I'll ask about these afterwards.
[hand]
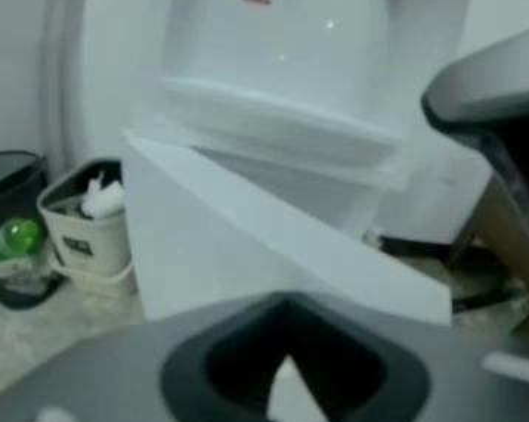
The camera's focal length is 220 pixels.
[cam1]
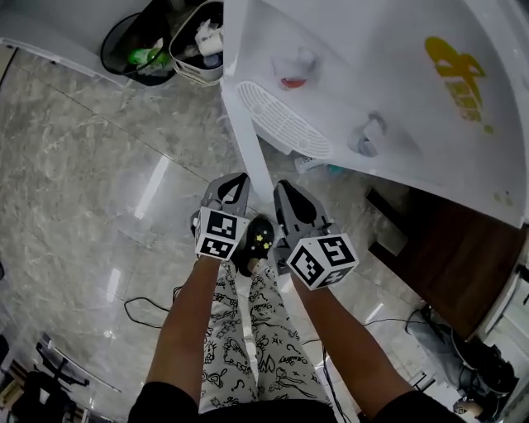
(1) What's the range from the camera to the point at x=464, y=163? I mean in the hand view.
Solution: Roughly 632 millimeters
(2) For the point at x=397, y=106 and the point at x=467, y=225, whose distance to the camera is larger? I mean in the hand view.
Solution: The point at x=467, y=225
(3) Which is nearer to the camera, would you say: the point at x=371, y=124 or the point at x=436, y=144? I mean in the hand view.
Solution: The point at x=371, y=124
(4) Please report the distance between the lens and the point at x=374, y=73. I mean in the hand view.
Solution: Roughly 181 millimeters
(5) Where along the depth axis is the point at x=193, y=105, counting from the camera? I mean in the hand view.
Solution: Roughly 173 millimeters
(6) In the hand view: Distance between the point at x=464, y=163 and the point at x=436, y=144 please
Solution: Roughly 181 millimeters
